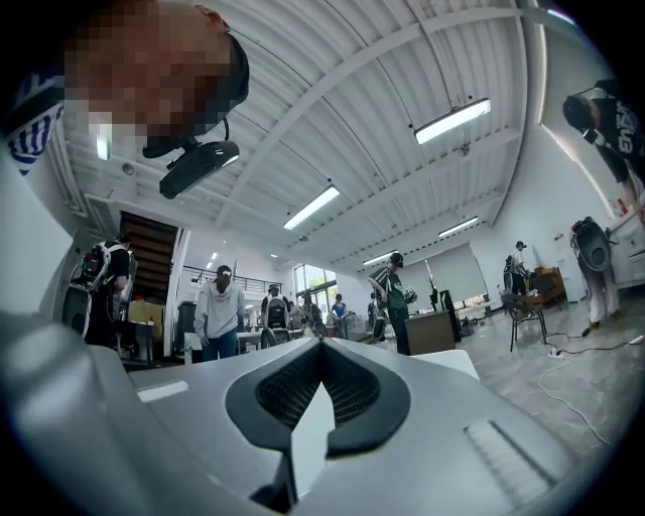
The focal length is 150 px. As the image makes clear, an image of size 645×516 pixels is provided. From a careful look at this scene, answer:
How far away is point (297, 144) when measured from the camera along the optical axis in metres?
1.681

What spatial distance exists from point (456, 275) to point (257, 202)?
20.239 feet

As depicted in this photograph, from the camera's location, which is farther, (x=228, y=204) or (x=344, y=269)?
(x=344, y=269)

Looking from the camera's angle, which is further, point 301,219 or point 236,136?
point 301,219

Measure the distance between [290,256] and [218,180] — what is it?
8.384 ft

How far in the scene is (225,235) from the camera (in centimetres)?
281.3

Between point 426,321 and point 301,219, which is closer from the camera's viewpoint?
point 426,321

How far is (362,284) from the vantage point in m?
5.664

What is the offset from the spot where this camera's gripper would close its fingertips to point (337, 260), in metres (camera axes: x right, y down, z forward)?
(0.518, -0.081, 5.067)

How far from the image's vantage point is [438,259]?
15.327ft

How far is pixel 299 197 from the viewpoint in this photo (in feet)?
8.286

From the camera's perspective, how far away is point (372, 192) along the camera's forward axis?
2603mm

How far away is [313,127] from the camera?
1.498 meters

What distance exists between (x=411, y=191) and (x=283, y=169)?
95.43 inches

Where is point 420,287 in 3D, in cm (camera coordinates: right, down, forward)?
(352.2, 94.2, 485.6)

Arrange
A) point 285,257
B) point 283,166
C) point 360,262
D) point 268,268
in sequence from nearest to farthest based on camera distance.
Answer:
point 283,166
point 285,257
point 360,262
point 268,268

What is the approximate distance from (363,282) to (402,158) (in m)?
4.458

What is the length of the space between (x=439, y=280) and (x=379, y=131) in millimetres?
5063

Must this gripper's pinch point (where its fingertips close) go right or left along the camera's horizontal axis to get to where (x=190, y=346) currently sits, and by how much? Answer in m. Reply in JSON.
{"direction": "left", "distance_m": 1.657}

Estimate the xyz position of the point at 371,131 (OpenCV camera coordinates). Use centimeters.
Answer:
(64.0, -169.2, 157.8)

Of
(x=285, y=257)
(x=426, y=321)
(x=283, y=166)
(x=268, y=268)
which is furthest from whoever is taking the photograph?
(x=268, y=268)

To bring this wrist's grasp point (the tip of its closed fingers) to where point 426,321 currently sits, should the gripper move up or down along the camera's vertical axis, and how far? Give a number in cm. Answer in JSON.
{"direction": "down", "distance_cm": 56.4}

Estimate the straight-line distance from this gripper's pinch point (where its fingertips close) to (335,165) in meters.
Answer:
2.439

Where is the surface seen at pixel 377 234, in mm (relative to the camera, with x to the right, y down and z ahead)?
(1496, -733, 3955)

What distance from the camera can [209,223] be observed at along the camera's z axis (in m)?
2.556

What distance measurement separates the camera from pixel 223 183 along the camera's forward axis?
1990mm

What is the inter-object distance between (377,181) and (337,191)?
85.8 cm
